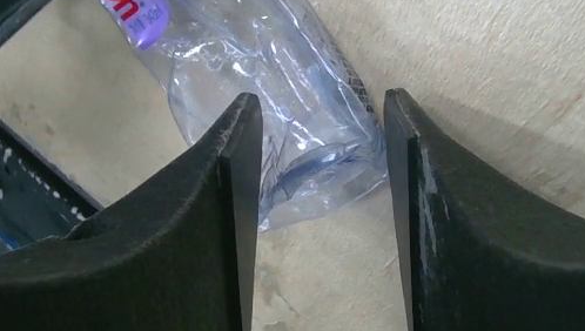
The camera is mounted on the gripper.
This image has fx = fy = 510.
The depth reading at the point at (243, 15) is 17.7 cm.
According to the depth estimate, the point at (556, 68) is 13.1 cm from the camera.
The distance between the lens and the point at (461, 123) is 14.8 cm.
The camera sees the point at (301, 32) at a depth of 17.1 cm.
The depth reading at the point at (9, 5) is 14.2 cm.
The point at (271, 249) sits 19.6 cm from the camera.
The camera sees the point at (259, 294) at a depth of 20.3 cm.
